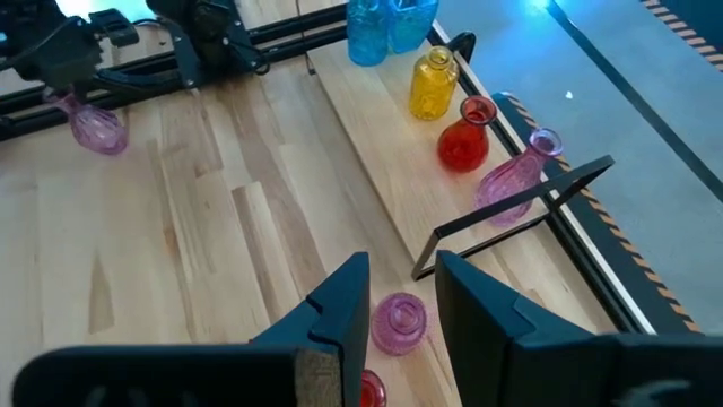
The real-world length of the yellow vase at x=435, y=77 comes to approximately 101mm.
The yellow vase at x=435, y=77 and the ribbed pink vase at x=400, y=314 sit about 307mm from each other.
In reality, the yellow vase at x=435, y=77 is 58mm wide.
